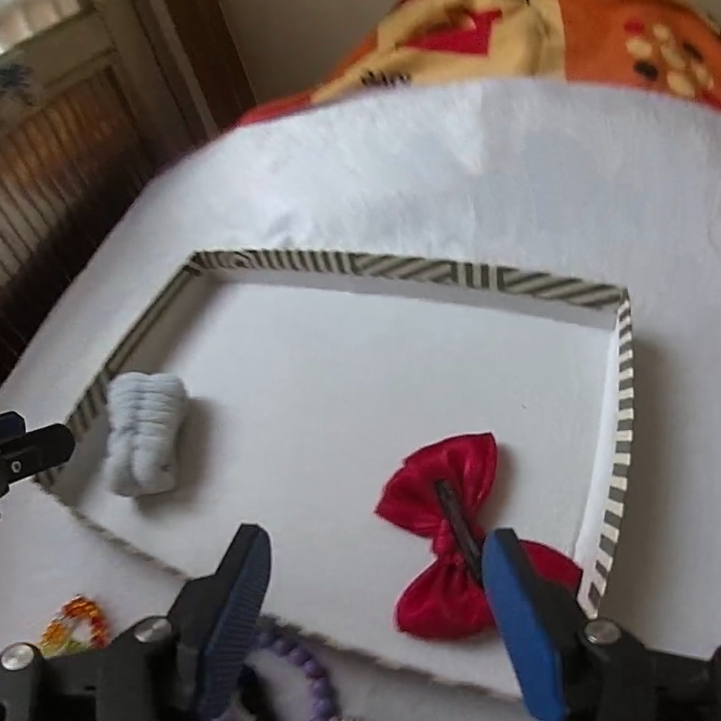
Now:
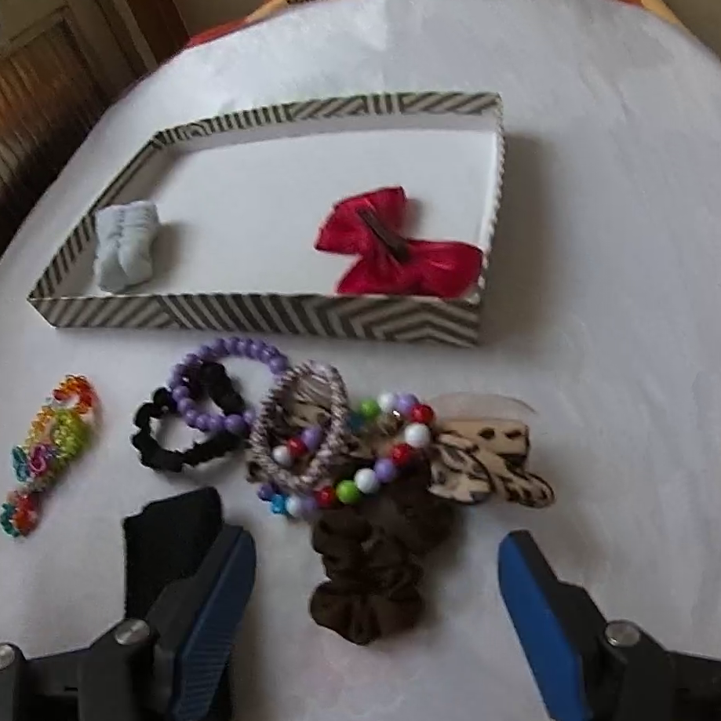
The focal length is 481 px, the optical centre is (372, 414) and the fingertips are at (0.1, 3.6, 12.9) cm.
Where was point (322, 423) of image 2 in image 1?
out of view
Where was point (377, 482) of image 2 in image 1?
out of view
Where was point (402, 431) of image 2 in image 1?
out of view
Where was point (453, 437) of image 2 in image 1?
out of view
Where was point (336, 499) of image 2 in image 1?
out of view
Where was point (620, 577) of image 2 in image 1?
out of view
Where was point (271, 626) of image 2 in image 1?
out of view
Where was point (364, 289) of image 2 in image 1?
[431, 621]
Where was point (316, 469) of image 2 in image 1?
out of view
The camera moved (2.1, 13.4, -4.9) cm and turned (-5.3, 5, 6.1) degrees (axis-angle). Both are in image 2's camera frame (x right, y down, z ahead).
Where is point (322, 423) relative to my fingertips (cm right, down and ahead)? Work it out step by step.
In image 1: out of view, so can't triangulate
Depth by eye ≈ 21.2 cm
Right of the camera = (x - centre x) × depth / focal length = (322 - 372) × 21.2 / 481 = -2.2 cm
Down from the camera = (y - centre y) × depth / focal length = (423 - 414) × 21.2 / 481 = 0.4 cm
From the fingertips = (right, down, depth) - fingertips = (-2.2, 0.4, 21.2) - (0.1, 3.6, 12.9) = (-2.3, -3.2, 8.3) cm
Between the fingers? no
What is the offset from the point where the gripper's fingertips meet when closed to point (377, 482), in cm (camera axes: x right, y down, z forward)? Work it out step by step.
In image 1: out of view, so can't triangulate
Depth by eye ≈ 19.3 cm
Right of the camera = (x - centre x) × depth / focal length = (377 - 372) × 19.3 / 481 = 0.2 cm
Down from the camera = (y - centre y) × depth / focal length = (482 - 414) × 19.3 / 481 = 2.7 cm
From the fingertips = (right, down, depth) - fingertips = (0.2, 2.7, 19.3) - (0.1, 3.6, 12.9) = (0.1, -0.9, 6.4) cm
Between the fingers? no
